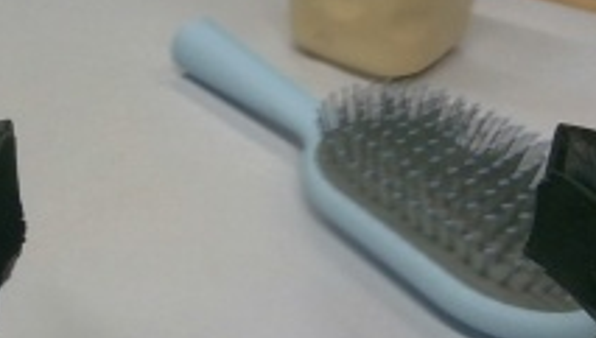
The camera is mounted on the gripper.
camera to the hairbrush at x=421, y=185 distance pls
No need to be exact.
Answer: The depth is 217mm.
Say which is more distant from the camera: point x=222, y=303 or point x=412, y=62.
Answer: It would be point x=412, y=62.
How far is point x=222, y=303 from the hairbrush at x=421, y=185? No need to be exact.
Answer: About 78mm apart.
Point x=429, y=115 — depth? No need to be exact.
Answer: It's 246mm away.
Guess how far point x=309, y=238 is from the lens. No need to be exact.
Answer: Depth: 230mm.
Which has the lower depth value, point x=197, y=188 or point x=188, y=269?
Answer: Point x=188, y=269 is closer.
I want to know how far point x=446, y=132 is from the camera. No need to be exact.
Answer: Looks like 238mm.
